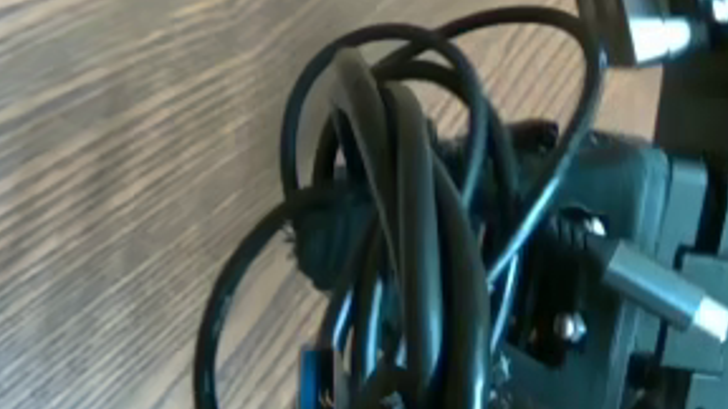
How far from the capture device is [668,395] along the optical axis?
0.605ft

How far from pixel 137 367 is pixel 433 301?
196 millimetres

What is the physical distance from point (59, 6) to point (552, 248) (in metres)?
0.162

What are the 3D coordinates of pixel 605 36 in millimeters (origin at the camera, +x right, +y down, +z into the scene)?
(65, -45, 213)

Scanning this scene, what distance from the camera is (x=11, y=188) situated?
0.239 m

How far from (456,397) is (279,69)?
0.789 feet

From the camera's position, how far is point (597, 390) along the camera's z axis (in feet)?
0.579

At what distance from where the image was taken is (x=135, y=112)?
268 mm

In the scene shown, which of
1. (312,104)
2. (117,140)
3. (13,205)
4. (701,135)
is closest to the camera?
(701,135)

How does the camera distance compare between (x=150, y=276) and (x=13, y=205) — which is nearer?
(x=13, y=205)

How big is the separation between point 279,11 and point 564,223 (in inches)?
6.78

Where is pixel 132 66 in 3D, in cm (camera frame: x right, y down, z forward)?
(-7.2, -4.4, 26.7)

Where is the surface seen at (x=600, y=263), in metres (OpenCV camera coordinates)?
(0.051, 0.013, 0.174)

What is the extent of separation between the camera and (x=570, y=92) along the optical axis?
492 millimetres

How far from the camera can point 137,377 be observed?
0.269 m

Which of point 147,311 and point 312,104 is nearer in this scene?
point 147,311

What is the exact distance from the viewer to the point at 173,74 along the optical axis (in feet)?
0.914

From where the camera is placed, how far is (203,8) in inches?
11.31

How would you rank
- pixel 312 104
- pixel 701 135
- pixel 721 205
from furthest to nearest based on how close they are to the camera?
pixel 312 104 → pixel 701 135 → pixel 721 205

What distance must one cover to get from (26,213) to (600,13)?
0.552 ft

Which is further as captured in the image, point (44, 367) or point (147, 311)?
point (147, 311)

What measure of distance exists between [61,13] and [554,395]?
177 mm

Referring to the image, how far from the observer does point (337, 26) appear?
33.8 cm
